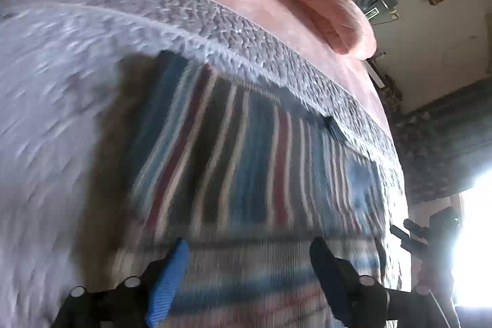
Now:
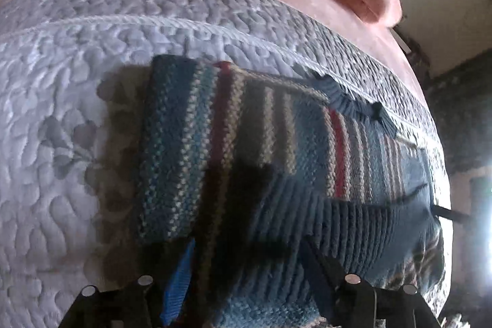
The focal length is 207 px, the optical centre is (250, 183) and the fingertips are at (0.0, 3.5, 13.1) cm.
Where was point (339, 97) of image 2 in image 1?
[292, 101]
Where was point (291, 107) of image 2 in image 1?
[247, 101]
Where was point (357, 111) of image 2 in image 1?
[307, 117]
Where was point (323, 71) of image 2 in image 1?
[282, 84]
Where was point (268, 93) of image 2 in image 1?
[233, 89]
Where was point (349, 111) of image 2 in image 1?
[299, 113]
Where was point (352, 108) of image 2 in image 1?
[302, 114]
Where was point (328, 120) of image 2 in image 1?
[277, 117]
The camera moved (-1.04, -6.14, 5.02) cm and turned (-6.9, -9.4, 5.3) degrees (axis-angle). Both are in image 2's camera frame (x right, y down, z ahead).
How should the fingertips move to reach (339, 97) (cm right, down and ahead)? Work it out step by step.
Same point in image 1: (292, 101)
Lens distortion: too large to triangulate
Depth ≈ 21.5 cm
Right of the camera ≈ 10.5 cm
Down from the camera ≈ -10.2 cm
From the fingertips = (right, down, depth) − fingertips = (10.5, -10.2, 21.5) − (0.0, 3.5, 13.1) = (10.5, -13.7, 8.4) cm
Would the fingertips close on that exact spot? no
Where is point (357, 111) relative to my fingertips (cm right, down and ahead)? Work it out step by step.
Same point in image 1: (307, 117)
Lens distortion: too large to triangulate
Depth ≈ 23.5 cm
Right of the camera ≈ 14.1 cm
Down from the camera ≈ -9.5 cm
From the fingertips = (right, down, depth) − fingertips = (14.1, -9.5, 23.5) − (0.0, 3.5, 13.1) = (14.1, -13.0, 10.4) cm
Would the fingertips close on that exact spot? no
